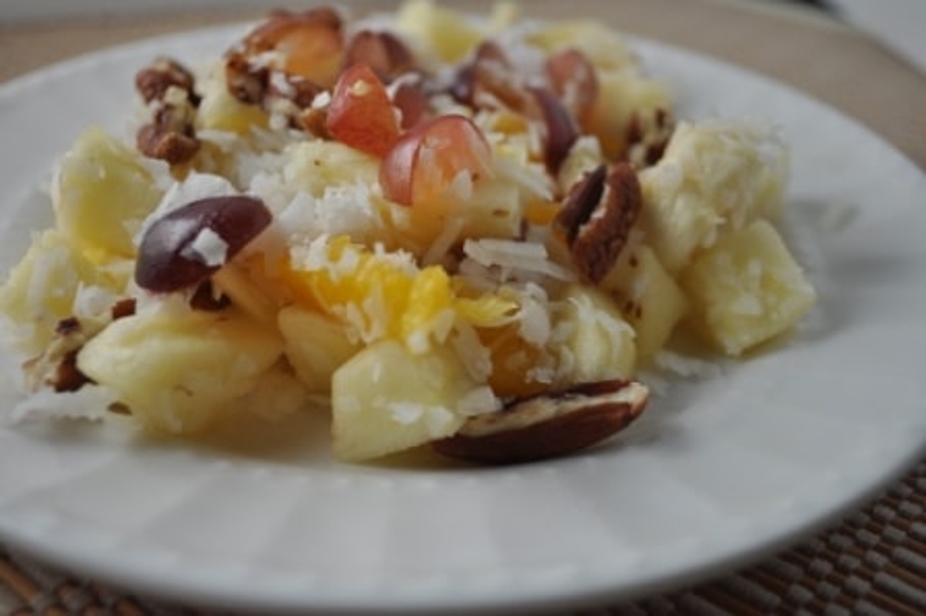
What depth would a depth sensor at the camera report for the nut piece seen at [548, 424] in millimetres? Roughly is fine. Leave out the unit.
264
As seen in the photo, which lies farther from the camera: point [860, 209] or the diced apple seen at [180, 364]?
point [860, 209]
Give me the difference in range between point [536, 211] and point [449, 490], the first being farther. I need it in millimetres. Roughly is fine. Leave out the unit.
52
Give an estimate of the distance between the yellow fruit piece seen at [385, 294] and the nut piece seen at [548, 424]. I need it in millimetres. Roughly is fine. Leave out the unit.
29
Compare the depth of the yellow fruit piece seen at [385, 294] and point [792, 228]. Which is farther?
point [792, 228]
